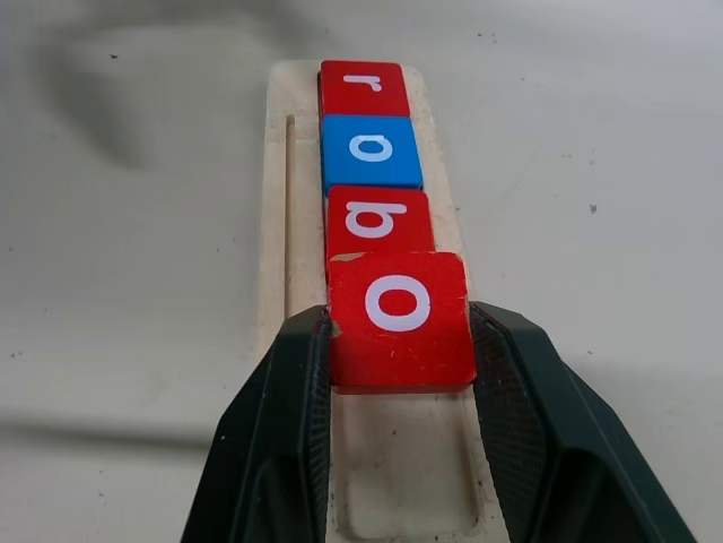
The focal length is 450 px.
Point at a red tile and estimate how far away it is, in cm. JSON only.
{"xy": [400, 338], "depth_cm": 9.2}
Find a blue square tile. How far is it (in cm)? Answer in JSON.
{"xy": [369, 152], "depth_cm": 14.5}
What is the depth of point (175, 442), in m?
0.107
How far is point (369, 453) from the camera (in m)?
0.107
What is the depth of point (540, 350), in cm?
7.4
